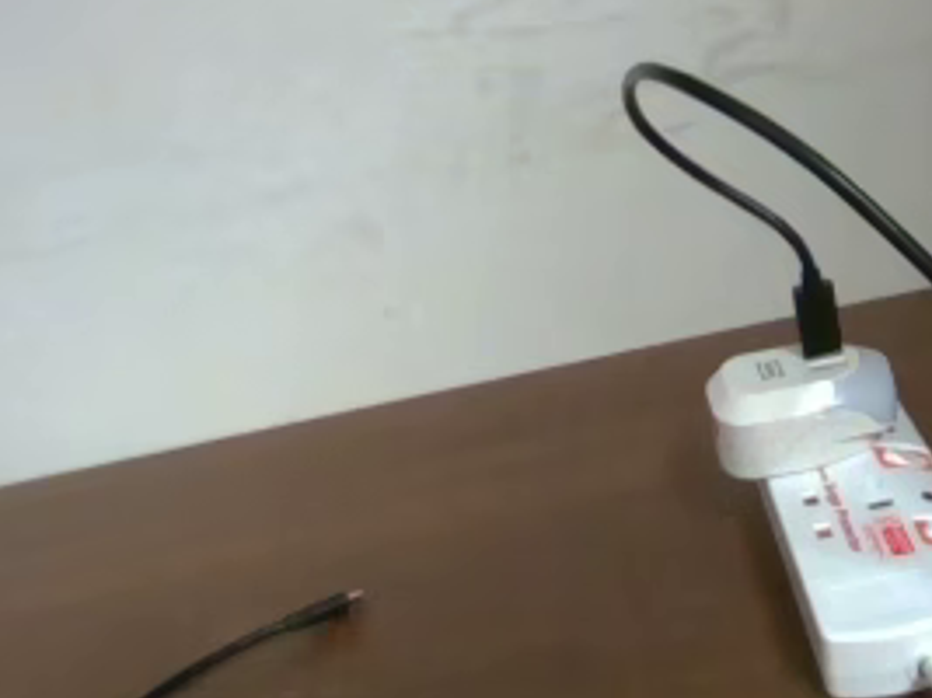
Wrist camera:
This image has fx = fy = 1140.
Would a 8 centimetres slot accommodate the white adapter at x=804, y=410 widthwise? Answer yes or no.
Yes

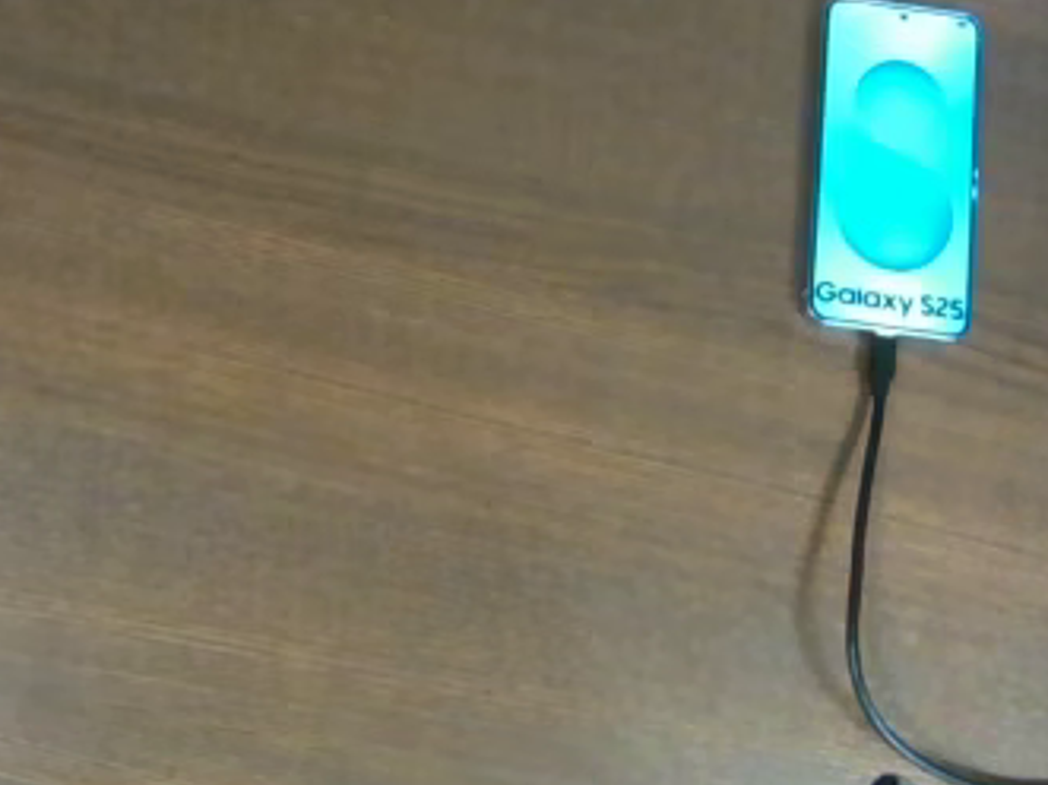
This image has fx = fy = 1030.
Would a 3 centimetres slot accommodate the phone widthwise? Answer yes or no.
No

